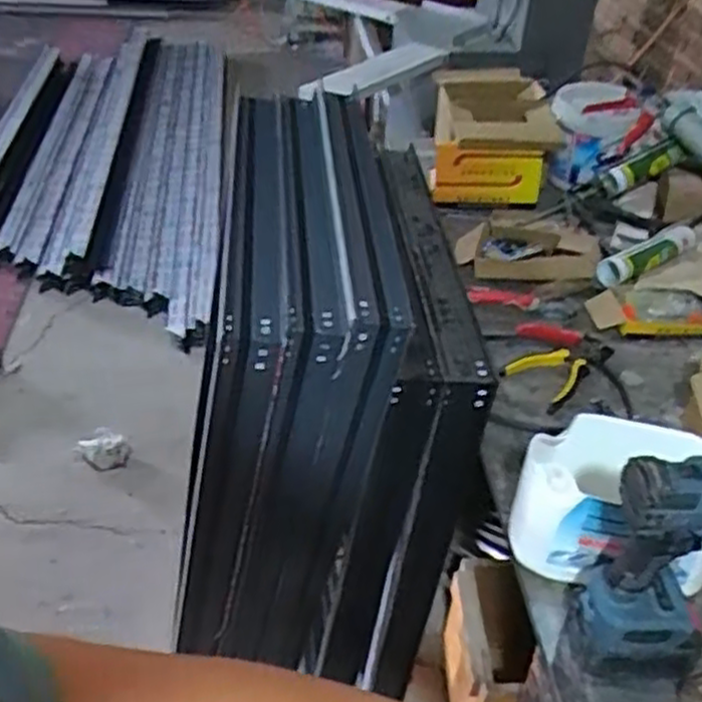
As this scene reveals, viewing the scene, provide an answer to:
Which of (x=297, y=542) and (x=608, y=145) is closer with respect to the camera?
(x=297, y=542)

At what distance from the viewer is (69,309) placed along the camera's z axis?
2437 mm

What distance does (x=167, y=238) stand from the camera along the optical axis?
2.704m

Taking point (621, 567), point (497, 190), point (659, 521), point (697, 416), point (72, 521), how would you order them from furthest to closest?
1. point (72, 521)
2. point (497, 190)
3. point (697, 416)
4. point (621, 567)
5. point (659, 521)

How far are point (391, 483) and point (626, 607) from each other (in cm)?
39.2

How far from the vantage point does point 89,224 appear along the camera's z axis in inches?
103.36

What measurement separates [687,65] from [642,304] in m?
1.276

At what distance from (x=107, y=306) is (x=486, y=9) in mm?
1555

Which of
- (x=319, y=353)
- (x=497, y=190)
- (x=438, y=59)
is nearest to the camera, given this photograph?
(x=319, y=353)

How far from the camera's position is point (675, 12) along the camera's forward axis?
6.797ft

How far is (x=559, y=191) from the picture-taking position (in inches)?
58.15

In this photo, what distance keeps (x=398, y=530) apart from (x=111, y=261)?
1.768 metres

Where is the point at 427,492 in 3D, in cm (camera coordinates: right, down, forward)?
(10.4, 19.3, 105.5)

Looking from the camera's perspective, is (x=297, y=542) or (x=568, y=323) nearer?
(x=297, y=542)

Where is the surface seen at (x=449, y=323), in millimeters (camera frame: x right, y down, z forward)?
(131, -36, 1031)

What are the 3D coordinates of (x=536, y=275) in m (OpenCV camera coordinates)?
(0.309, -0.125, 1.284)

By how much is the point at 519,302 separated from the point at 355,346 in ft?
1.473

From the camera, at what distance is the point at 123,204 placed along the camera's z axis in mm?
2702

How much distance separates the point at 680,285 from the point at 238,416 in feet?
2.364

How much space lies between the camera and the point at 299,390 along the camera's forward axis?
35.21 inches

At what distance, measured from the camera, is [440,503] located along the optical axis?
106.7 cm

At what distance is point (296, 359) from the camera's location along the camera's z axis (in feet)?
2.864
